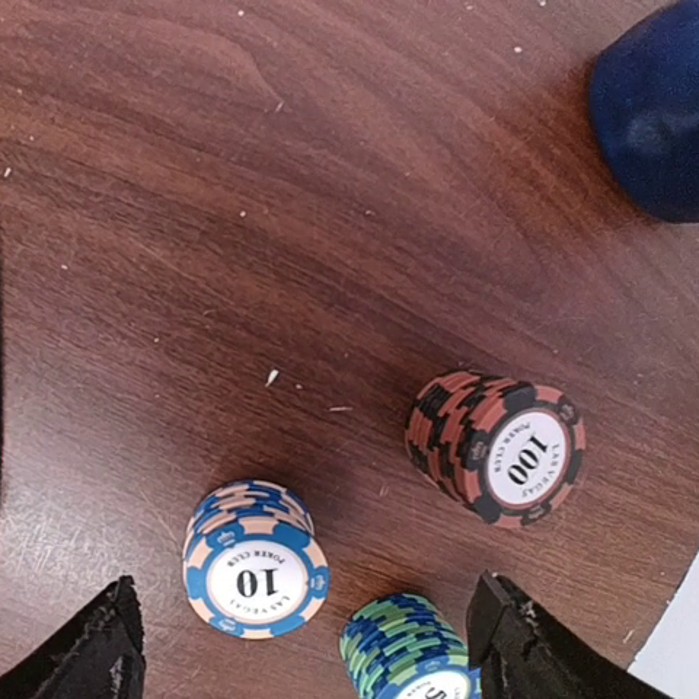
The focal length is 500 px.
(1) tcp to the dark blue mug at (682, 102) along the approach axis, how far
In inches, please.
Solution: Depth-wise, along the approach, the dark blue mug at (682, 102) lies in front of the fingers by 2.7 inches.
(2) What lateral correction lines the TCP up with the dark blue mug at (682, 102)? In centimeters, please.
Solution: The sideways correction needed to align the end effector with the dark blue mug at (682, 102) is 11.6 centimeters right.
